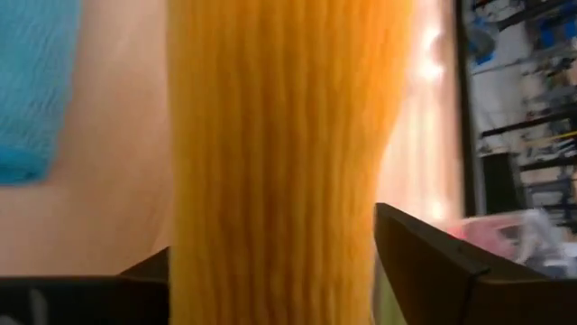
### what is distance between pixel (69, 177) and pixel (164, 41)
In m, please.
They're about 0.082 m apart.

### Let me know the depth of pixel (404, 231). In m, please.
Maybe 0.084 m.

### What depth does the camera see pixel (563, 35) at? In m, please.
It's about 3.261 m away.

### What is the distance between the camera and pixel (69, 177)? In m, please.
0.117 m or so.

### What distance is pixel (56, 154) from the camera at? In m, please.
Around 0.115 m.

### What's the camera's distance to pixel (241, 116)? In m, please.
Estimated at 0.056 m.

